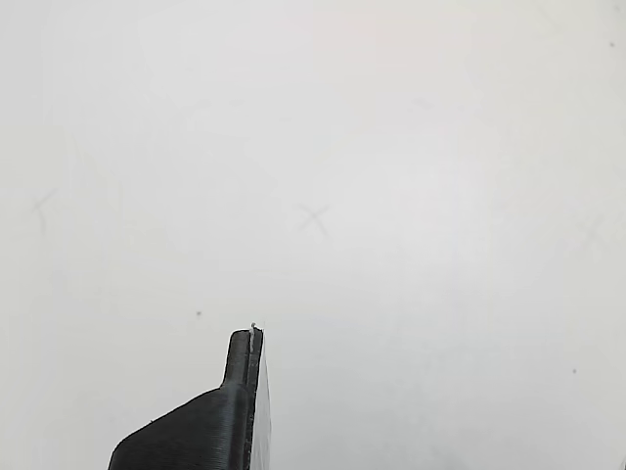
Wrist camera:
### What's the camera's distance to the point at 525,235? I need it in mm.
Around 264 mm.

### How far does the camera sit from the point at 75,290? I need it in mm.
Its depth is about 246 mm.

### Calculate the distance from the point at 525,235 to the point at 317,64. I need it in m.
Roughly 0.117 m.

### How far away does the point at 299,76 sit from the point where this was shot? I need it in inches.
Looks like 11.3 in.

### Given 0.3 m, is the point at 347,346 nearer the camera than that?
yes

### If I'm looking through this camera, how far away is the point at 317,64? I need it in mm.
291 mm or so.

